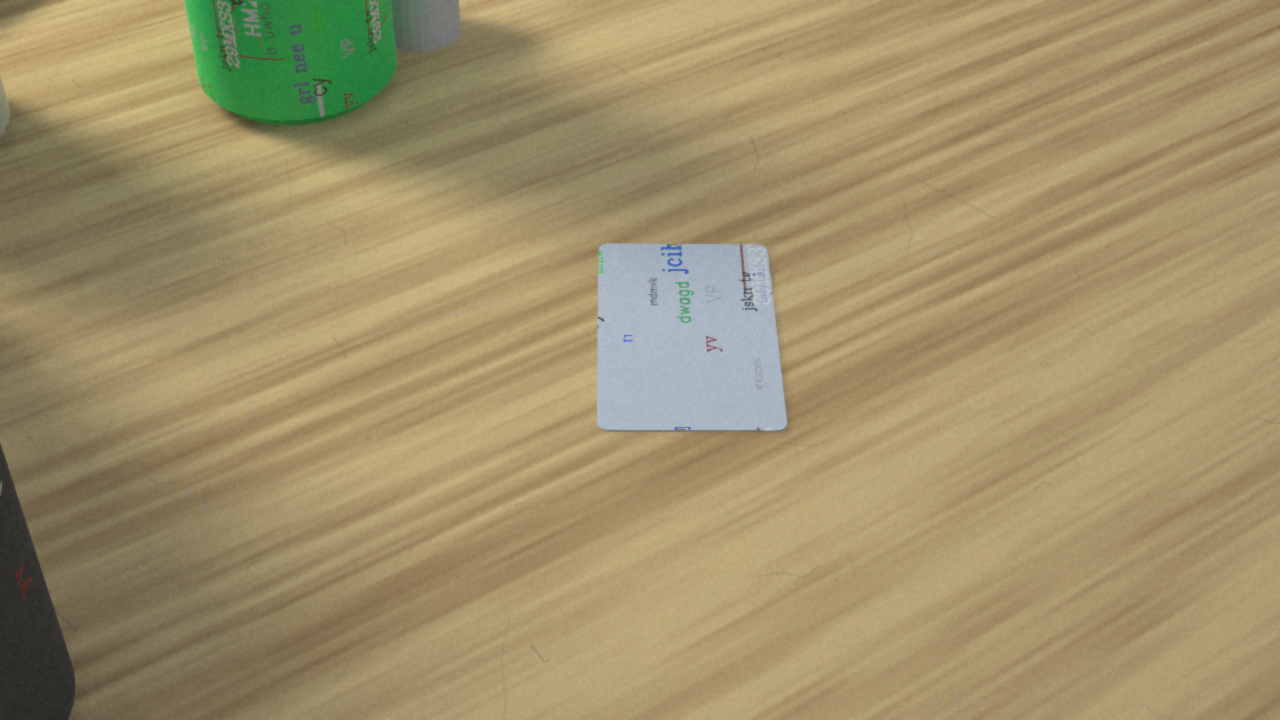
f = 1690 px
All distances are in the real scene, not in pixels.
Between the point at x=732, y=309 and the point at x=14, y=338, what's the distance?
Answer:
about 21.5 cm
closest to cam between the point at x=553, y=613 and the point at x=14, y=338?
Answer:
the point at x=553, y=613
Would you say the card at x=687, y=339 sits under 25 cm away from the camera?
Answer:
no
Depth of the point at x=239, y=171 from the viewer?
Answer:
about 57.0 cm
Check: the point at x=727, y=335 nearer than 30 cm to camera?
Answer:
no
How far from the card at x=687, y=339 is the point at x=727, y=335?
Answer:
about 1.2 cm
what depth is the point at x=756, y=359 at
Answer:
about 50.1 cm
